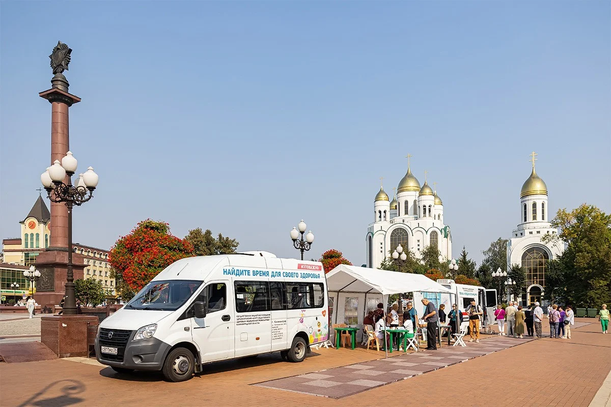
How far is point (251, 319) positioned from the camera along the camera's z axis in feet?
40.5

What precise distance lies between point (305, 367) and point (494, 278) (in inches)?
2194

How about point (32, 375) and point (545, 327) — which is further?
point (545, 327)

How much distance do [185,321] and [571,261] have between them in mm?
57308

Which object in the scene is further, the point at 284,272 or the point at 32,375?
the point at 284,272

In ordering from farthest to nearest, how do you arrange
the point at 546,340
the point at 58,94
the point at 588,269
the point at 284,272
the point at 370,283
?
the point at 588,269, the point at 58,94, the point at 546,340, the point at 370,283, the point at 284,272

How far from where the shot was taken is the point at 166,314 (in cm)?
1065

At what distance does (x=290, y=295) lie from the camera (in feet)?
45.2

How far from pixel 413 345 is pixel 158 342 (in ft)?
31.9

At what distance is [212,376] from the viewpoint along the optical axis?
37.3 ft

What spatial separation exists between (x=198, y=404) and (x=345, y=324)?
11.7 meters

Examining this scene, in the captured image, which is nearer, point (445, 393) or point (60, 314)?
point (445, 393)

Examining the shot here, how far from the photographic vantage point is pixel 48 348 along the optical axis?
1359 cm

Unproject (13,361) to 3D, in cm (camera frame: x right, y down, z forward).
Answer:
(-675, 365, 1252)

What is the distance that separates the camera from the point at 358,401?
30.1ft

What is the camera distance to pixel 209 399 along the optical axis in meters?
8.95

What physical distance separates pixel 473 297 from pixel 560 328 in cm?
762

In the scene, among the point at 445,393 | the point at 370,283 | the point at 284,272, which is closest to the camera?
the point at 445,393

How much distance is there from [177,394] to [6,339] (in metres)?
11.7

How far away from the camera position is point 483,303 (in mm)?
34969

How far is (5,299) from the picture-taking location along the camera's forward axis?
79500 mm

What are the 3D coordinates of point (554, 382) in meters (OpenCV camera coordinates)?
(5.29, 3.82, 11.52)

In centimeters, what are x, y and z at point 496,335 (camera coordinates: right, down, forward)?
(922, 637, 2609)
